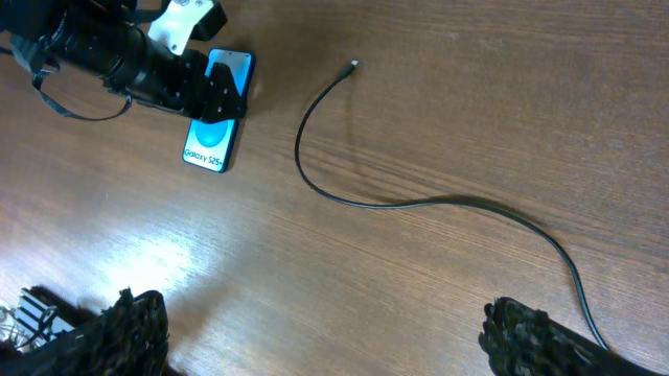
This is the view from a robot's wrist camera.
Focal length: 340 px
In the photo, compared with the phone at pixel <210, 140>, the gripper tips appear lower.
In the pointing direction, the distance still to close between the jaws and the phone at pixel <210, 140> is 0.353 metres.
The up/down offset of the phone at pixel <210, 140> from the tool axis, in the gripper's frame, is 0.057 metres down.
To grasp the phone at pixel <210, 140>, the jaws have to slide left.
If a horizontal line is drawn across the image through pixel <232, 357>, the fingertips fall above it.
